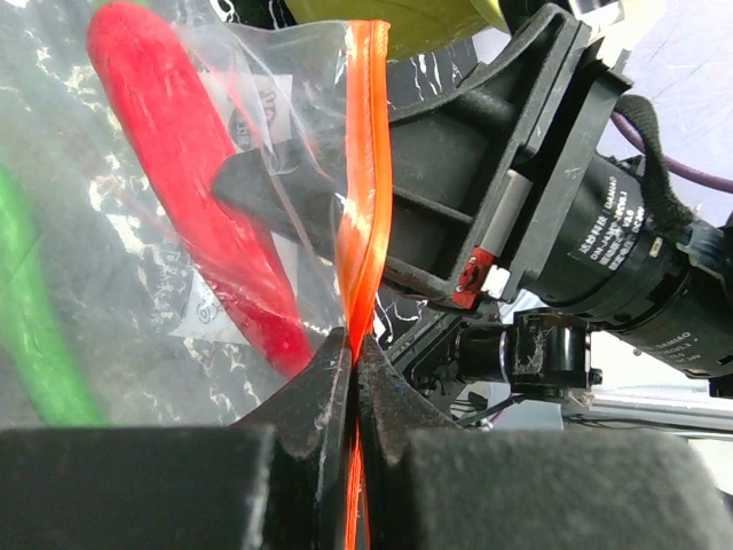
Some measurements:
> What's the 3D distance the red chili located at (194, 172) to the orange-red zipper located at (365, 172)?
59mm
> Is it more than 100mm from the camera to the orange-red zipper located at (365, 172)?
Yes
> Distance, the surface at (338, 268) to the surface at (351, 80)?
57mm
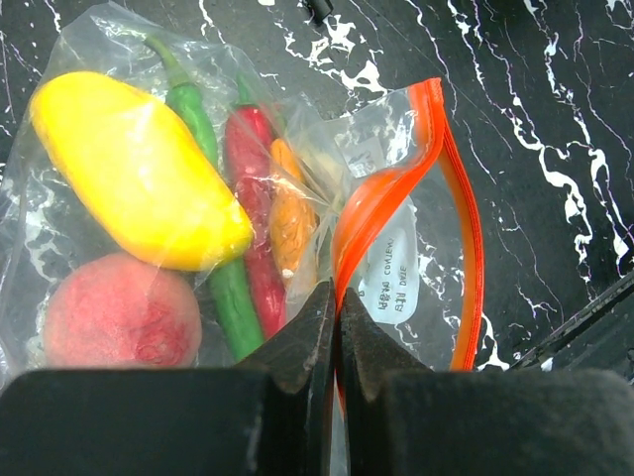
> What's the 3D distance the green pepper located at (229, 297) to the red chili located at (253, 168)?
75mm
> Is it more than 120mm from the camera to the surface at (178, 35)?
Yes
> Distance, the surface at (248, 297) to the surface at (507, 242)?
199mm
